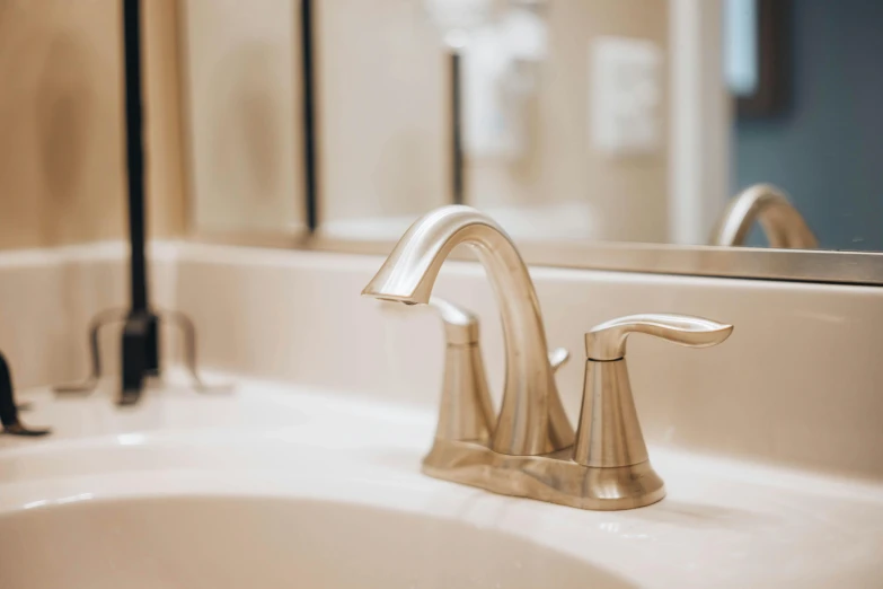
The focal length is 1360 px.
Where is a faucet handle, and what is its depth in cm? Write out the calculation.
Pixel: (614, 386)
Edges: (580, 463), (668, 316)
Apparent span = √((668 - 580)² + (463 - 316)²) = 171 px
Physical span ≈ 9.3 cm
Distance = focal length · physical span / apparent span = 1360 · 9.3 / 171 = 74.0 cm
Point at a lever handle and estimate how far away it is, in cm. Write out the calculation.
Pixel: (656, 326)
Edges: (585, 340), (732, 326)
Apparent span = √((732 - 585)² + (340 - 326)²) = 148 px
Physical span ≈ 7.7 cm
Distance = focal length · physical span / apparent span = 1360 · 7.7 / 148 = 70.8 cm
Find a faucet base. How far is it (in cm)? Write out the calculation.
Pixel: (545, 477)
Edges: (423, 459), (664, 493)
Apparent span = √((664 - 423)² + (493 - 459)²) = 243 px
Physical span ≈ 13.6 cm
Distance = focal length · physical span / apparent span = 1360 · 13.6 / 243 = 76.1 cm
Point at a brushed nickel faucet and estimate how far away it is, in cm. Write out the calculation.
Pixel: (528, 385)
Edges: (406, 233), (636, 507)
Apparent span = √((636 - 406)² + (507 - 233)²) = 358 px
Physical span ≈ 20.0 cm
Distance = focal length · physical span / apparent span = 1360 · 20.0 / 358 = 76.0 cm
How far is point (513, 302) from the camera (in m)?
0.768
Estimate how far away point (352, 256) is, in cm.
103.9
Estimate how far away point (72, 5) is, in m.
1.088
